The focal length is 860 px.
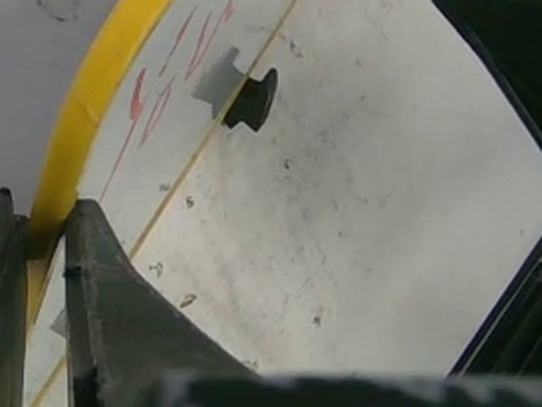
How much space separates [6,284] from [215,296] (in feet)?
1.01

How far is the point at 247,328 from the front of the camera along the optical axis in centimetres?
43.1

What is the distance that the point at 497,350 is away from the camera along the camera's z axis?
61.9cm

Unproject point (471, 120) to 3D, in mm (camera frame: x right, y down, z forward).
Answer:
(132, -59, 630)

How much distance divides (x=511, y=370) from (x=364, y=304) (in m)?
0.16

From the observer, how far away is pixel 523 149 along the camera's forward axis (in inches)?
27.09

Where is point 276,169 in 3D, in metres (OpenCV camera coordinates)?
(0.001, -0.018, 0.460)

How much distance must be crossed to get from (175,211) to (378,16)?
0.22m

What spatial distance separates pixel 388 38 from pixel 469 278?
16.7 centimetres

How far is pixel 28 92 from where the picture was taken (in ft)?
1.11

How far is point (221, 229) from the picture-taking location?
423mm

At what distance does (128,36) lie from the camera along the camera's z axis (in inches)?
4.42

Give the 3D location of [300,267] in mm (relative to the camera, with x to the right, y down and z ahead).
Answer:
(13, 32, 469)

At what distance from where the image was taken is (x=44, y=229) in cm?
13.2

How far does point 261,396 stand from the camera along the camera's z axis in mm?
35

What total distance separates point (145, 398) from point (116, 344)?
0.05 m

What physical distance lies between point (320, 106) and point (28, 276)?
37.0 cm

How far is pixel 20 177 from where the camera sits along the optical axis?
0.33 meters
